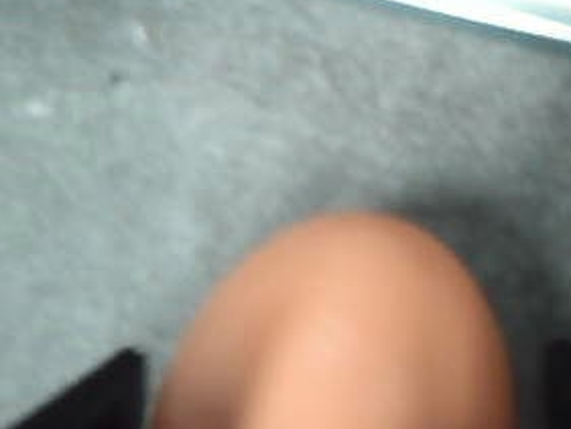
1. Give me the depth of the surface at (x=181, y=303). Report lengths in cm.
14.2 cm
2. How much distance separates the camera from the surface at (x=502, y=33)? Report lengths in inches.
5.1 in
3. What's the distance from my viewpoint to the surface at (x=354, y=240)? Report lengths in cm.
10.5 cm
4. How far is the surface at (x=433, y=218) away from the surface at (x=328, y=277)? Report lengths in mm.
39 mm
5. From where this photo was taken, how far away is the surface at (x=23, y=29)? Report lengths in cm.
16.0 cm
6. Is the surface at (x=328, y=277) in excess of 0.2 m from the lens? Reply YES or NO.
NO
